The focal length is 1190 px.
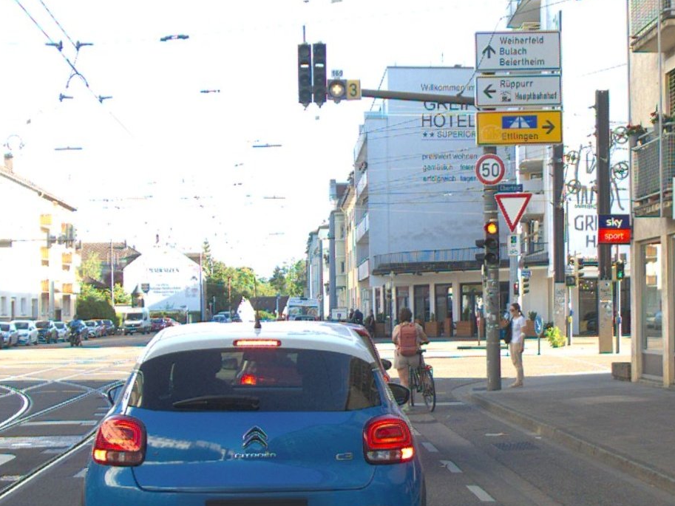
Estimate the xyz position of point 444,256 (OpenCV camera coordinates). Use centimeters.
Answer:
(667, 23, 7414)

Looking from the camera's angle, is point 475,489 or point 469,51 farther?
point 469,51

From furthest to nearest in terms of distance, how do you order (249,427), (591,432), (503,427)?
(503,427) → (591,432) → (249,427)

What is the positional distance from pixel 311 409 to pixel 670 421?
10.3 m

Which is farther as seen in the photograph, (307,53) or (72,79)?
(307,53)

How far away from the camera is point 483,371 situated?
1187 inches

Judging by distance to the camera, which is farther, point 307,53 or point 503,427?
point 307,53

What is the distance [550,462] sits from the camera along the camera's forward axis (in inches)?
487

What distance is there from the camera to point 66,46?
1838cm

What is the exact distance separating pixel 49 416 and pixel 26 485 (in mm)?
7551

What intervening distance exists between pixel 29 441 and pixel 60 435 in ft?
2.00

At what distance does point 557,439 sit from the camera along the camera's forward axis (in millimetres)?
14661

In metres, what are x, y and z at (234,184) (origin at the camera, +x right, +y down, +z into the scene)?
(-3.33, -2.12, 39.29)

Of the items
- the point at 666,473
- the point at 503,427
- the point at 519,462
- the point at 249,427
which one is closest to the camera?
the point at 249,427

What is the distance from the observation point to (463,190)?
7441cm

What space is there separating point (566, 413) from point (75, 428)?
6820mm

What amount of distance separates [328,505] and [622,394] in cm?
1462

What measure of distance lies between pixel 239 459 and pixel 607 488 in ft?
19.1

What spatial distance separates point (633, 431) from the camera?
13.9 meters

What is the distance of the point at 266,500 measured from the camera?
5505mm

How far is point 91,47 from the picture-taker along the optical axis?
60.7ft

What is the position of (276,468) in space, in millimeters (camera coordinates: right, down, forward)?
(-285, 960, 5549)

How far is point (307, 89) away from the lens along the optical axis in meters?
23.3
